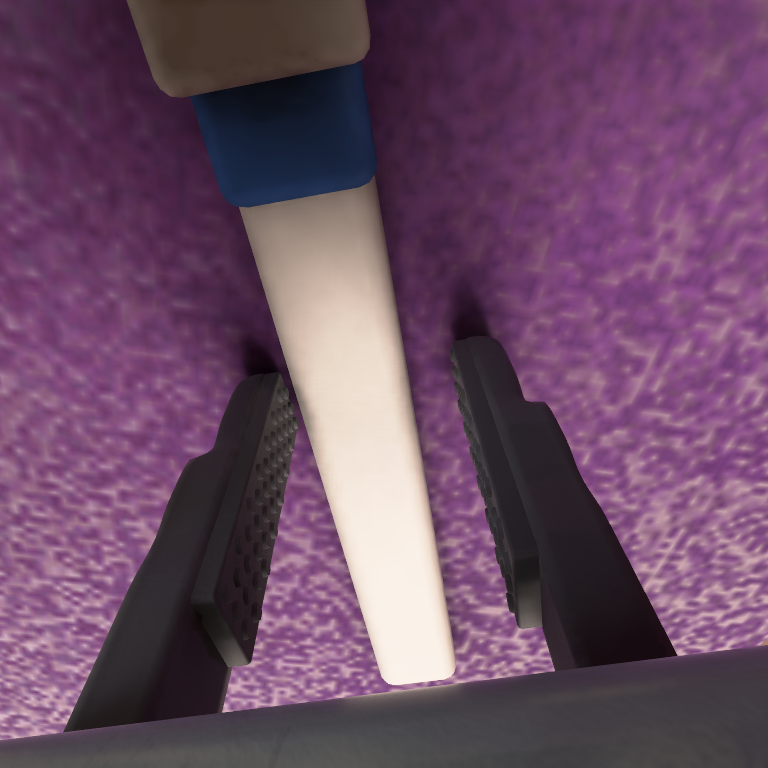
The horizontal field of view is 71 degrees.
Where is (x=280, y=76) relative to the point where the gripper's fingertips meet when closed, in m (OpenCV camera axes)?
(-0.012, -0.038, -0.057)

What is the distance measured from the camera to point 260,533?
3.58 inches

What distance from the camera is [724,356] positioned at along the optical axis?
0.125m

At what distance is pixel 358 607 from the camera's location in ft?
0.559

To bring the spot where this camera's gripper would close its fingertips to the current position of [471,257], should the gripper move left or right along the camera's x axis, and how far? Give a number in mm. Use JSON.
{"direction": "right", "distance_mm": 22}

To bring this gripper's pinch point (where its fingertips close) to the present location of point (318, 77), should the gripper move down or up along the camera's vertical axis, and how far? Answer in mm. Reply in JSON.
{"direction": "up", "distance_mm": 40}

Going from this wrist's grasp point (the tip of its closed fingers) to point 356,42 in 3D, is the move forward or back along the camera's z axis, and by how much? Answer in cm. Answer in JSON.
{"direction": "back", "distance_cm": 6.1}

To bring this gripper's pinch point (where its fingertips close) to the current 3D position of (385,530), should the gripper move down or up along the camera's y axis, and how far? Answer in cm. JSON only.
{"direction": "down", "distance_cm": 4.5}

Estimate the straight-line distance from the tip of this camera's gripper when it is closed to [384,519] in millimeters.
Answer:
41

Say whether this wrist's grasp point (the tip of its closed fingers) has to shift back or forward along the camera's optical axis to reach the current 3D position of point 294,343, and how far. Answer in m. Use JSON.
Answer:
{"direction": "back", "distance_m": 0.025}

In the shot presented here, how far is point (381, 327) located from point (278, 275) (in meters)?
0.023

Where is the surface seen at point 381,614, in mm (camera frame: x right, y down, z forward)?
(-1, 68, 156)

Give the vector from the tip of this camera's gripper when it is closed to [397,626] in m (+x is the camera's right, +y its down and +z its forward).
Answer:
(0.007, 0.079, 0.025)

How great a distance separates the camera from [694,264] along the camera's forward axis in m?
0.113

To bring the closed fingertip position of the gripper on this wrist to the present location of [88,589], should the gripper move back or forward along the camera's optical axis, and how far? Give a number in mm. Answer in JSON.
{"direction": "forward", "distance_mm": 28}

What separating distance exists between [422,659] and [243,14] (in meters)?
0.171

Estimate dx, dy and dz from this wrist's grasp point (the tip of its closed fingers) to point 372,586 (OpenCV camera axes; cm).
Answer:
(0.0, 6.4, 1.5)

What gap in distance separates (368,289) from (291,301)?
0.050 ft

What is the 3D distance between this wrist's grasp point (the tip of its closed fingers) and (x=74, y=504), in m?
0.090

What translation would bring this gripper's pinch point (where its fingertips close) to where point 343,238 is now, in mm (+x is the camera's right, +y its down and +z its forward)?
(-4, -20, -36)
